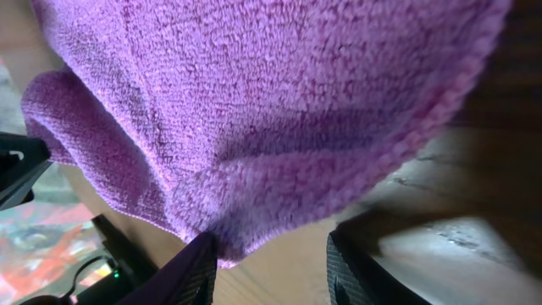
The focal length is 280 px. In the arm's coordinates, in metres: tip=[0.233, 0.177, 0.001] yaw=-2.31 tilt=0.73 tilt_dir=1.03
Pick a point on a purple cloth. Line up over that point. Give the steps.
Purple cloth: pixel (234, 110)
Spot straight below the gripper: (271, 248)
Offset right in the picture ≈ -0.030 m
Offset up in the picture ≈ 0.039 m
Picture right, in the arm's axes = (cos(yaw), sin(yaw)) = (cos(-2.31), sin(-2.31)) = (-0.674, -0.739)
Picture up, in the arm's axes = (-sin(yaw), cos(yaw)) = (0.739, -0.674)
Move = offset right · picture right + offset up · picture up = -0.030 · (-0.674, -0.739) + 0.039 · (0.739, -0.674) = (0.049, -0.004) m
Goal = tip + move = (0.233, 0.177) + (0.049, -0.004) = (0.282, 0.173) m
Distance to move = √(0.049² + (-0.004)²) = 0.049 m
Already lined up (within 0.02 m)? 0.049 ≥ 0.02, so no
